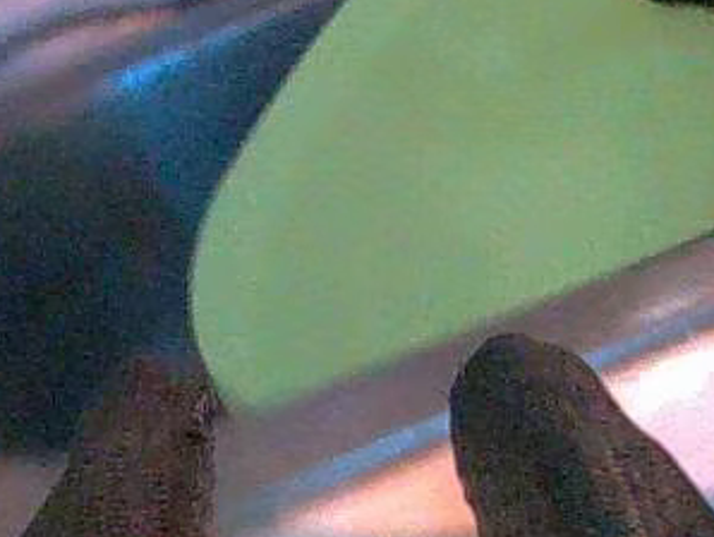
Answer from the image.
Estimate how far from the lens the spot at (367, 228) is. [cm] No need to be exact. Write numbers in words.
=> thirty-four centimetres
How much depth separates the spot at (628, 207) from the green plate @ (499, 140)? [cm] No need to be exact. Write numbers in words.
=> five centimetres
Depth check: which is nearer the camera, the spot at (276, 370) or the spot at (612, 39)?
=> the spot at (612, 39)
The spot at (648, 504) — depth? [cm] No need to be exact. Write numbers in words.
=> seven centimetres
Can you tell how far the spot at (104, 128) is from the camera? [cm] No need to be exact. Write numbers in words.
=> forty-eight centimetres
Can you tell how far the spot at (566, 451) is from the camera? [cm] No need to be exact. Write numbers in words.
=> eight centimetres
